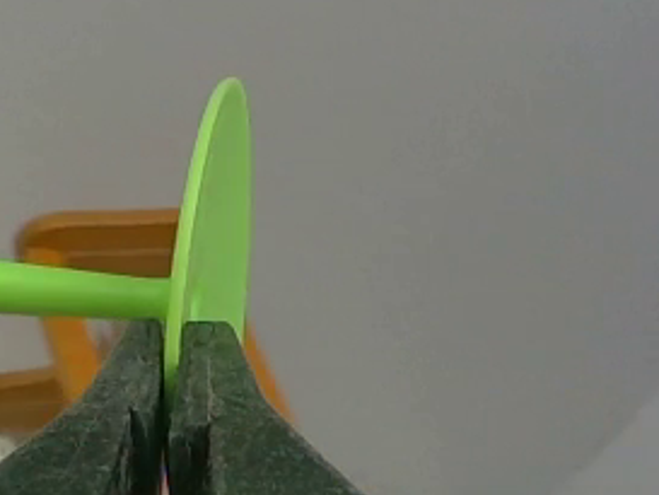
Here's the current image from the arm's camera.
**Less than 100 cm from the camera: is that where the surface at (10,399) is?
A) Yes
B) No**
A)

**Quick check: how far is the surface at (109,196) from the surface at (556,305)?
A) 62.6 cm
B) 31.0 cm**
B)

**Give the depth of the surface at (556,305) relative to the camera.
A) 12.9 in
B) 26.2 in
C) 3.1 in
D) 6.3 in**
B)

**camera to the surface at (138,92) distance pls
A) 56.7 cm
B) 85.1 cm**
A)

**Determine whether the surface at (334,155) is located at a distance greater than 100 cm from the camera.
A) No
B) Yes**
A)

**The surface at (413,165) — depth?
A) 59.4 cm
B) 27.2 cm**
A)

